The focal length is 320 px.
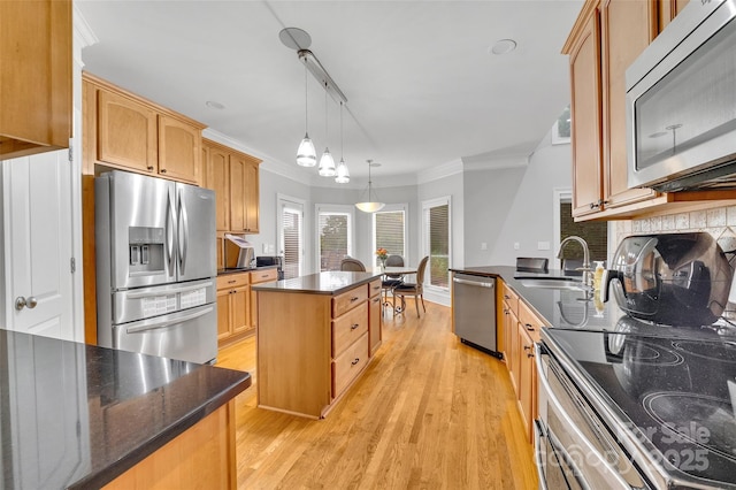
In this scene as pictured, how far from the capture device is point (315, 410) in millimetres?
2232

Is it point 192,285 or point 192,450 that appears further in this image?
point 192,285

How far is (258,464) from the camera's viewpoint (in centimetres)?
176

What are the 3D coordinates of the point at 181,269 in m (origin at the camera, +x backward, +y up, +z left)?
(-2.85, -0.22, 1.65)

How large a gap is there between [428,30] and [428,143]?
252 cm

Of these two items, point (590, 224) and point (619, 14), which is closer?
point (619, 14)

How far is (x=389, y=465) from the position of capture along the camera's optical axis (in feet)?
5.72

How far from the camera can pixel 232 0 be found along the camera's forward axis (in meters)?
1.83

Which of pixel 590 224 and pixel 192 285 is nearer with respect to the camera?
pixel 192 285

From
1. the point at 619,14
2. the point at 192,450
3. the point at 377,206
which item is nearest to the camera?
the point at 192,450

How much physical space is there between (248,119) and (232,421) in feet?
11.4

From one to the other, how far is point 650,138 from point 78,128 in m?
2.92

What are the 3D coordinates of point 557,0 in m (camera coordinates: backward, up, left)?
(-1.86, 1.41, -1.09)

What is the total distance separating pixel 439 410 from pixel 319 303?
1.16 metres

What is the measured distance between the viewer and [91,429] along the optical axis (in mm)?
529

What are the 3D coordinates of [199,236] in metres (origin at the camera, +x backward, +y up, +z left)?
(-3.05, 0.08, 1.59)

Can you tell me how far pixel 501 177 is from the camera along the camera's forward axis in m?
5.27

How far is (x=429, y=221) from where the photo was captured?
632 centimetres

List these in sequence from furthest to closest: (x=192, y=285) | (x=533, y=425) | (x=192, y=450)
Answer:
1. (x=192, y=285)
2. (x=533, y=425)
3. (x=192, y=450)

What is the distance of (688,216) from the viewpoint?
1460 mm

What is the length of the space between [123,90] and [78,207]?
1.28 meters

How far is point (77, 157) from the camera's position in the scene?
6.40 feet

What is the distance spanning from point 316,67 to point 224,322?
2763 millimetres
